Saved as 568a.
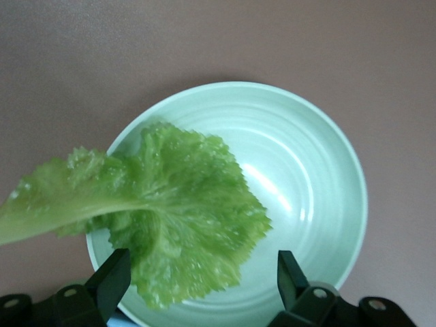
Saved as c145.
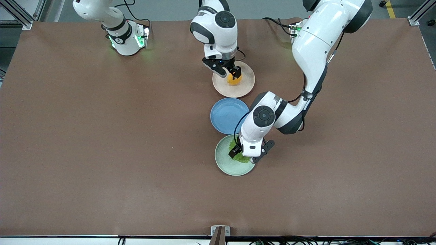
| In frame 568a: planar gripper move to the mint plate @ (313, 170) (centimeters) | 8 right, 6 up |
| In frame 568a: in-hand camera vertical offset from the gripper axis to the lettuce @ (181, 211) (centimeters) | 3 up |
